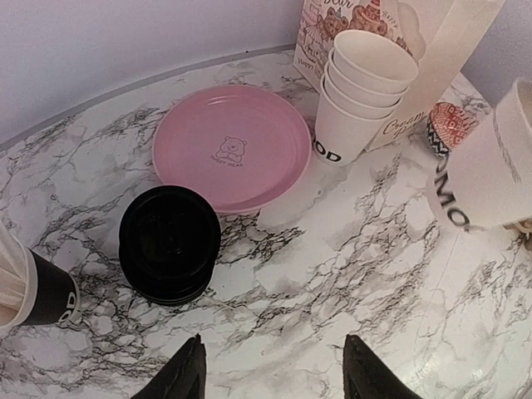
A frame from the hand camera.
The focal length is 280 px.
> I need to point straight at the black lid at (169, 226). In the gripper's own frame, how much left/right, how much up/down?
left: 9.5 cm and down: 3.3 cm
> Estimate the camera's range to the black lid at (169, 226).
24.6 cm
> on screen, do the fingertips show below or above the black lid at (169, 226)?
below
